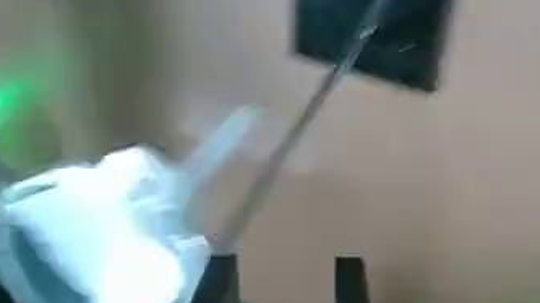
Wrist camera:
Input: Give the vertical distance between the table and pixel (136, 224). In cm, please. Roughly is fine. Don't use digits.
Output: Thirty-three centimetres.
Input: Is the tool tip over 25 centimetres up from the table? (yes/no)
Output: Yes.
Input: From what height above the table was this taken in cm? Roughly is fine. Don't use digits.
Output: Forty-three centimetres.
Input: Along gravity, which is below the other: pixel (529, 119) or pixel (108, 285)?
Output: Pixel (529, 119).
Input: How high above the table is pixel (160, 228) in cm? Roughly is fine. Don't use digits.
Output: Thirty-three centimetres.
